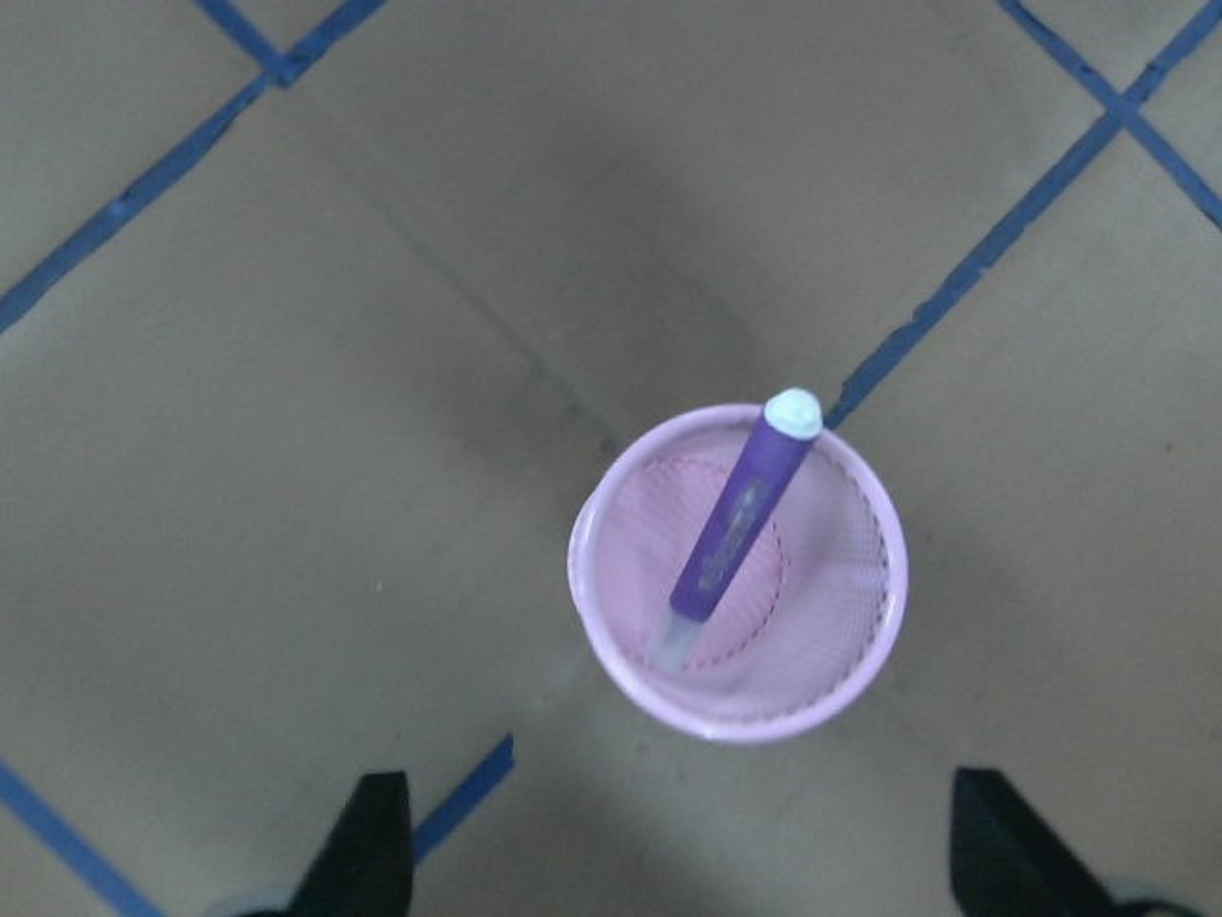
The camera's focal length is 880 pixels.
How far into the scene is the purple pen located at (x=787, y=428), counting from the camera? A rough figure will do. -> Depth: 22 centimetres.
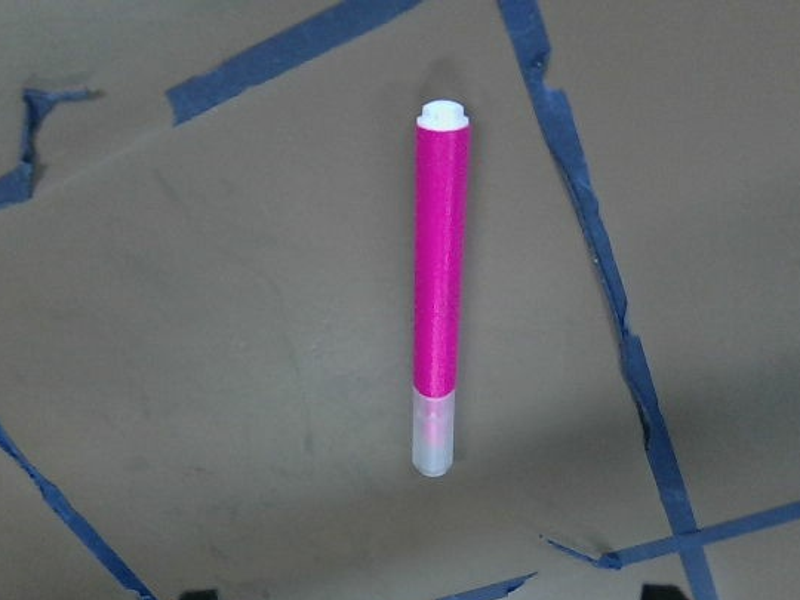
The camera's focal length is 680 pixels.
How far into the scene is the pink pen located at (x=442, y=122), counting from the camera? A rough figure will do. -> Depth: 20 centimetres.
